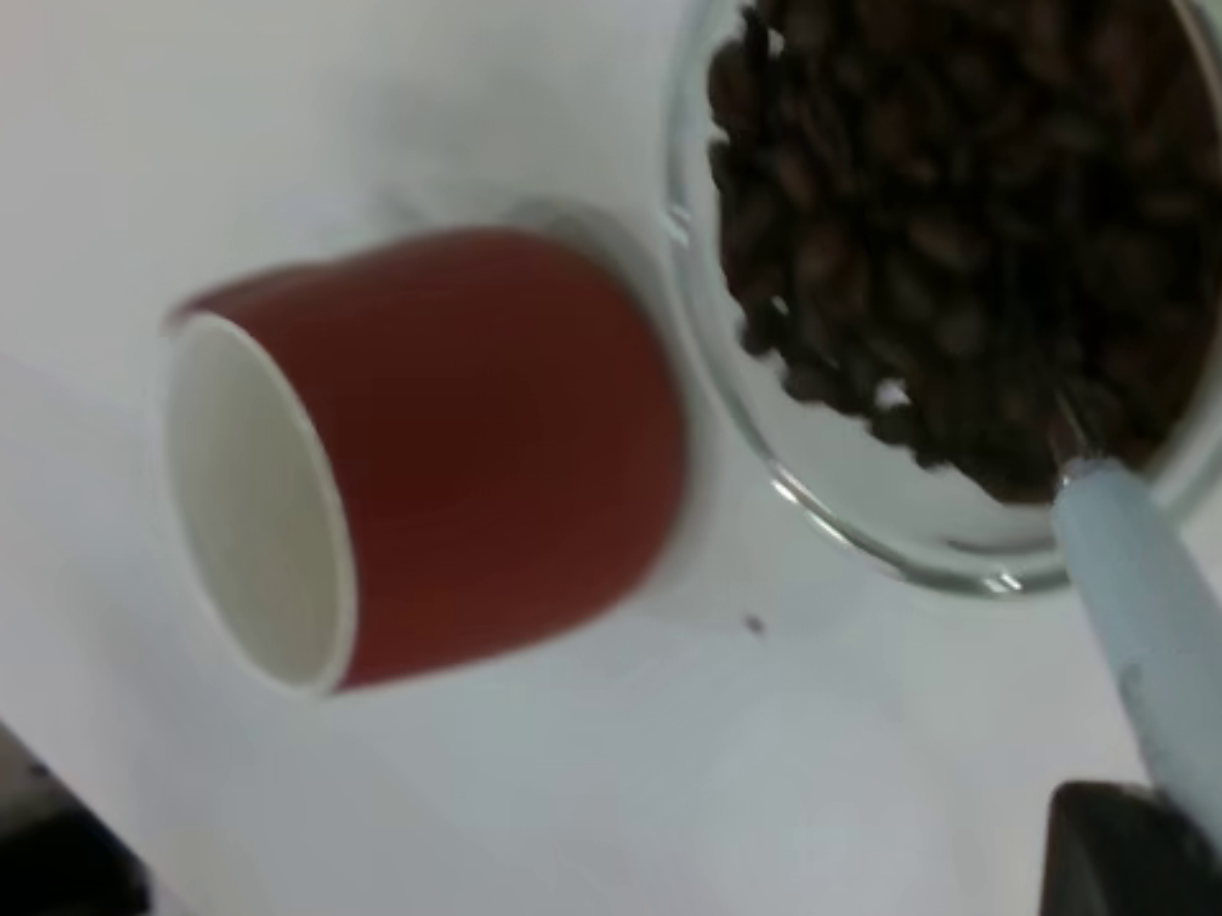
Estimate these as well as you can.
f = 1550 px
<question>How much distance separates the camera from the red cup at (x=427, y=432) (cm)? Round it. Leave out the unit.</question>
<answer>29</answer>
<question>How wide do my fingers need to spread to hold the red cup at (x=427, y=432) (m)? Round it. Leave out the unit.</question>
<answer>0.11</answer>
